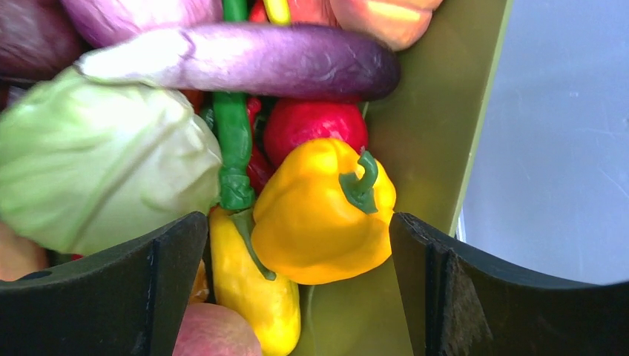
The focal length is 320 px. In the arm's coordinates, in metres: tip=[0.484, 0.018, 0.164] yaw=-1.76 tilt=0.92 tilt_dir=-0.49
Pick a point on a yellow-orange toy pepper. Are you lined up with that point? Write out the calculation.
Yellow-orange toy pepper: pixel (326, 200)
Spot straight below the gripper: (291, 216)
Offset right in the image ≈ 0.013 m
Offset up in the image ≈ 0.009 m
Image right, in the arm's axes = (cos(yaw), sin(yaw)) = (cos(-1.76), sin(-1.76)) = (-0.188, -0.982)
Image up, in the arm's axes = (-sin(yaw), cos(yaw)) = (0.982, -0.188)
Move = offset right · image right + offset up · image up = 0.013 · (-0.188, -0.982) + 0.009 · (0.982, -0.188) = (0.006, -0.014) m
New position = tip + move = (0.484, 0.018) + (0.006, -0.014) = (0.490, 0.004) m
Length of the move = √(0.006² + (-0.014)²) = 0.015 m
Lined up (within 0.02 m)? 0.015 < 0.02, so yes
